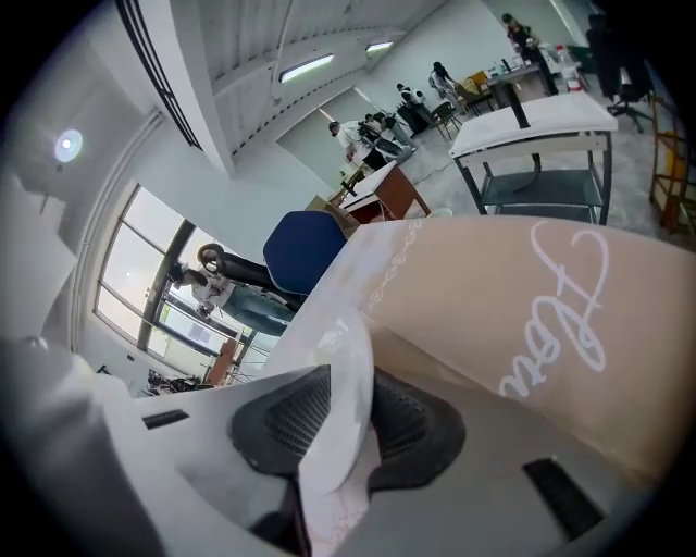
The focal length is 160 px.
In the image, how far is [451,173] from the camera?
5.469 feet

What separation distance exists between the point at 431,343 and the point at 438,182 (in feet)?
8.04

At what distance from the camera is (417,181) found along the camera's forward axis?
2248 millimetres

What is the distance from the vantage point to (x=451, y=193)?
1502 mm

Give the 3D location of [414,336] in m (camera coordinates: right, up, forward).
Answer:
(0.050, -0.040, 0.114)

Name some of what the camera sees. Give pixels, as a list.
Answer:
- cloth (522, 317)

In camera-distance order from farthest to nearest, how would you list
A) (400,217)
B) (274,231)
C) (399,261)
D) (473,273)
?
(400,217) > (274,231) > (399,261) > (473,273)

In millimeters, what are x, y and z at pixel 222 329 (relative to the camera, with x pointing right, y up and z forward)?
(-2810, -1015, 3081)

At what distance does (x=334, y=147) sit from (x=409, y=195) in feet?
10.83

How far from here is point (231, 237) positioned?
8.960 ft

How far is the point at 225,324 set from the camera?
311.1 cm

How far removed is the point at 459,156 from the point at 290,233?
34.45 inches

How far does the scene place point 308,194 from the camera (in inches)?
124.61

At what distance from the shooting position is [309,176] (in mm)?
3101

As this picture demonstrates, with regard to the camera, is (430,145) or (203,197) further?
(430,145)

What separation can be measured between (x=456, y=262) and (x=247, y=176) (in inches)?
150.18

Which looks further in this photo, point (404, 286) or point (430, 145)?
point (430, 145)

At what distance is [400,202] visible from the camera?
48.70 inches
